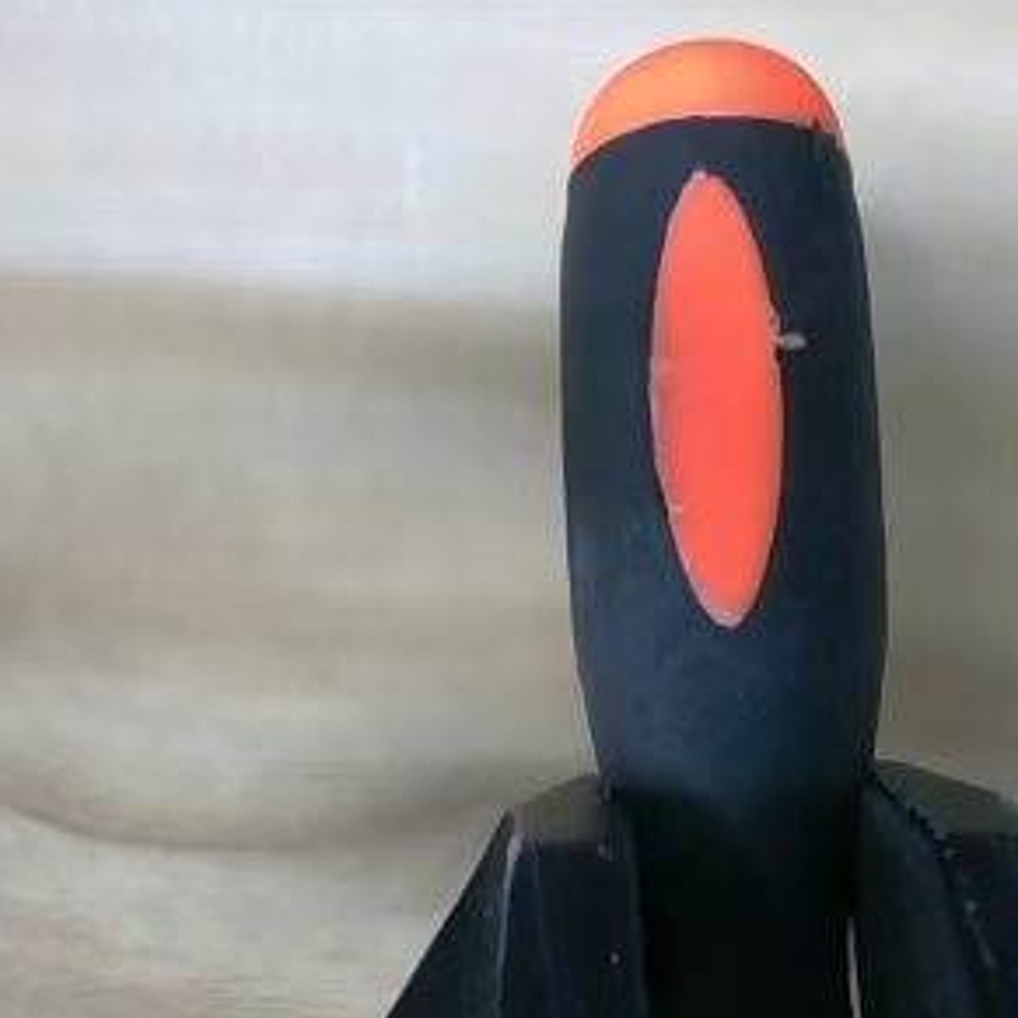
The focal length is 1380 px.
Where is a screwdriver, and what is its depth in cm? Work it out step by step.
Pixel: (722, 467)
Edges: (601, 769), (874, 754)
Apparent size = √((874 − 601)² + (769 − 754)²) = 273 px
Physical size ≈ 1.9 cm
Distance = focal length × physical size / apparent size = 1380 × 1.9 / 273 = 9.6 cm
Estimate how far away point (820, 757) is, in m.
0.092
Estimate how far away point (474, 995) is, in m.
0.074
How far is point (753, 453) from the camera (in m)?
0.093
